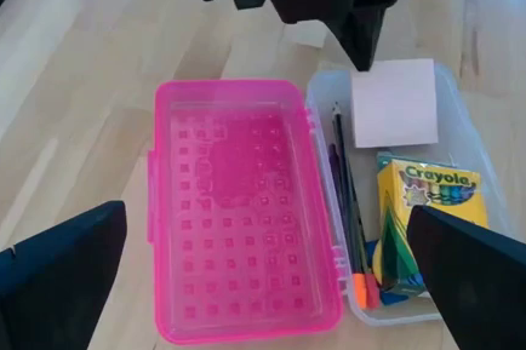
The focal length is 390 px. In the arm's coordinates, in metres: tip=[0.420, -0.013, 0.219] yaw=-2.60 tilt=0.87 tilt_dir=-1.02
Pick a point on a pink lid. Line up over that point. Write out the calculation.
Pink lid: pixel (238, 219)
Spot straight below the gripper: (251, 322)
Gap right in the image ≈ -0.009 m
Gap up in the image ≈ 0.081 m
Image right, in the arm's axes = (cos(yaw), sin(yaw)) = (cos(-2.60), sin(-2.60)) = (-0.857, -0.516)
Image up, in the arm's axes = (-sin(yaw), cos(yaw)) = (0.516, -0.857)
Move = gap right × image right + gap up × image up = -0.009 × (-0.857, -0.516) + 0.081 × (0.516, -0.857) = (0.050, -0.065) m
Goal = tip + move = (0.420, -0.013) + (0.050, -0.065) = (0.470, -0.078) m
Distance to move = √(0.050² + (-0.065)²) = 0.082 m
Lined up already (within 0.02 m)? 0.082 ≥ 0.02, so no
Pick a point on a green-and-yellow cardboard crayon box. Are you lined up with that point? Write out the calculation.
Green-and-yellow cardboard crayon box: pixel (416, 183)
Spot straight below the gripper: (251, 322)
Gap right in the image ≈ 0.127 m
Gap up in the image ≈ 0.093 m
Image right, in the arm's axes = (cos(yaw), sin(yaw)) = (cos(-2.60), sin(-2.60)) = (-0.857, -0.516)
Image up, in the arm's axes = (-sin(yaw), cos(yaw)) = (0.516, -0.857)
Move = gap right × image right + gap up × image up = 0.127 × (-0.857, -0.516) + 0.093 × (0.516, -0.857) = (-0.061, -0.145) m
Goal = tip + move = (0.420, -0.013) + (-0.061, -0.145) = (0.359, -0.158) m
Distance to move = √((-0.061)² + (-0.145)²) = 0.157 m
Lined up (within 0.02 m)? 0.157 ≥ 0.02, so no
